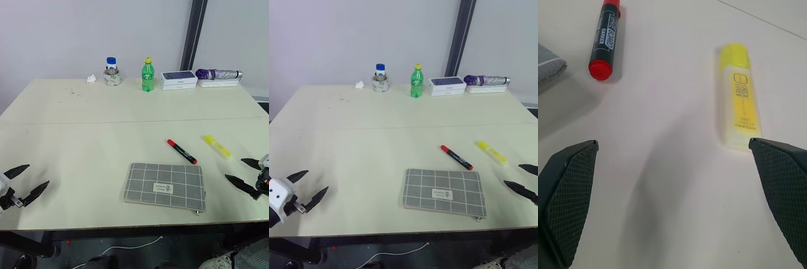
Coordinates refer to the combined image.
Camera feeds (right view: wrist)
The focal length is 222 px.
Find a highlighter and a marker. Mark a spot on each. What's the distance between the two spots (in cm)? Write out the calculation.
Highlighter: at (739, 94), depth ≈ 18.1 cm
Marker: at (604, 38), depth ≈ 18.3 cm
Difference across the image ≈ 12.0 cm
Depth difference = 18.3 − 18.1 = 0.2 cm
Straight-line distance = √(difference across the image² + depth difference²) = √(12.0² + 0.2²) = 12.0 cm
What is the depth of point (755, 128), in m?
0.165
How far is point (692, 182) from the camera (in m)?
0.143
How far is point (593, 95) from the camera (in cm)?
17.4
